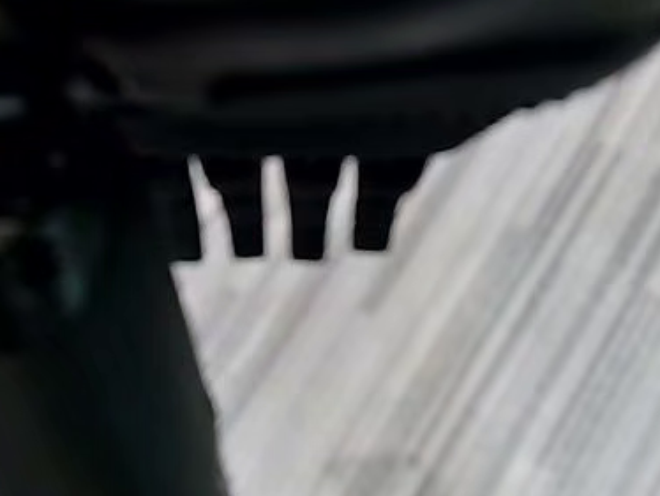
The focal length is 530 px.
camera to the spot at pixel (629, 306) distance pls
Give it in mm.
650 millimeters

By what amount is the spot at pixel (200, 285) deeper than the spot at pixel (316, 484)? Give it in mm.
127 millimeters

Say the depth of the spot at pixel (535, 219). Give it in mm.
700 millimeters

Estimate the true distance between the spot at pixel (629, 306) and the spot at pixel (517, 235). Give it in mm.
151 millimeters

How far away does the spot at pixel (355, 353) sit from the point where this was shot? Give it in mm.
674 millimeters

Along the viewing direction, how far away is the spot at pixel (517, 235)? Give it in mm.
696 millimeters

